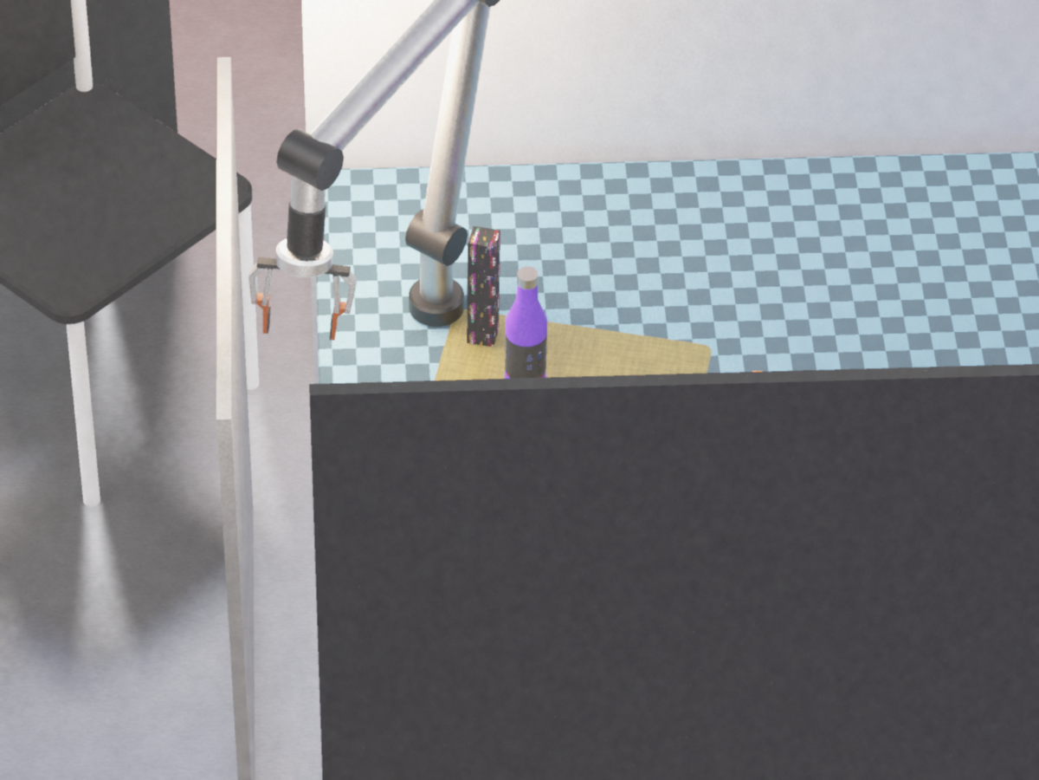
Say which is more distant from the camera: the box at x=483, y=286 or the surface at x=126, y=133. surface at x=126, y=133
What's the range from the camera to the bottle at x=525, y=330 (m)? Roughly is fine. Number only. 5.5
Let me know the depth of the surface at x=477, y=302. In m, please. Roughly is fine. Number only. 5.6
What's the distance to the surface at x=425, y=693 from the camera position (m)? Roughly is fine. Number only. 5.2
